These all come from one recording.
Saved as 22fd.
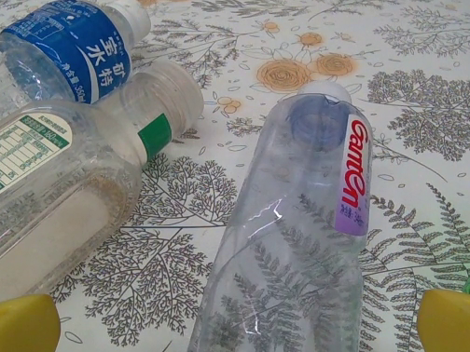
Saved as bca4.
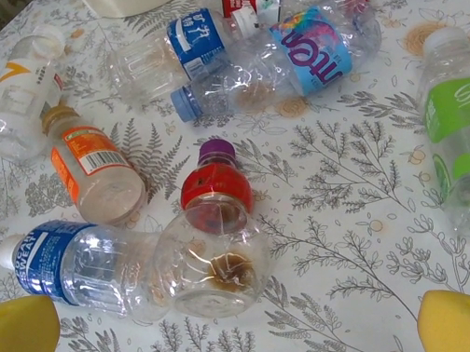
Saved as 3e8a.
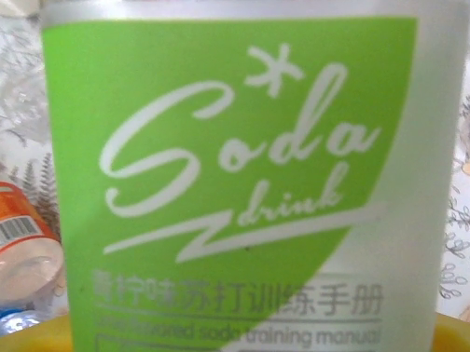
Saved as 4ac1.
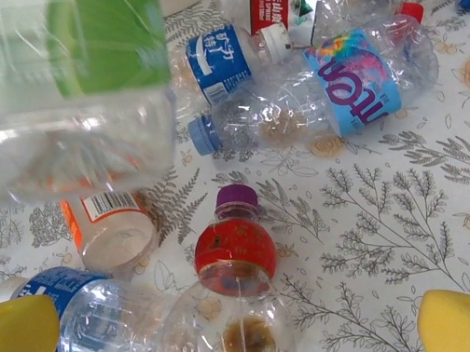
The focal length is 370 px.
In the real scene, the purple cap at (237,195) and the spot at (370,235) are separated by 0.100 metres, point to point.
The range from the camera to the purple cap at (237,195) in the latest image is 0.270 metres.
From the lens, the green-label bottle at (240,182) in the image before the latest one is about 0.036 metres away.
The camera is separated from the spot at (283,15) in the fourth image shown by 0.332 metres.
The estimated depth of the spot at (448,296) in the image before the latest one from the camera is 0.223 metres.
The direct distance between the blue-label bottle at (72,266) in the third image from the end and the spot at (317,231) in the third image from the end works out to 0.184 metres.
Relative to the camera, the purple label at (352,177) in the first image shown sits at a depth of 0.147 metres.
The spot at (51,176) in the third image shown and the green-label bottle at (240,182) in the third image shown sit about 0.344 metres from each other.
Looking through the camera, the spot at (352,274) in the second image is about 0.261 metres away.
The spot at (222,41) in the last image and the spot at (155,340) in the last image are 0.235 metres apart.
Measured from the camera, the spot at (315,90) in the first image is 0.184 metres away.
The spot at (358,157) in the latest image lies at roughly 0.290 metres from the camera.
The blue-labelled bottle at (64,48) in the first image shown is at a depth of 0.195 metres.
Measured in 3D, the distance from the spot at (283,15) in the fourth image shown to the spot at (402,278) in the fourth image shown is 0.244 metres.
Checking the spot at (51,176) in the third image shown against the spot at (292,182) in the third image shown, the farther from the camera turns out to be the spot at (51,176) in the third image shown.
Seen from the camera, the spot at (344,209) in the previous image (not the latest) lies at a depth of 0.037 metres.
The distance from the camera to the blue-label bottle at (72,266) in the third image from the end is 0.261 metres.
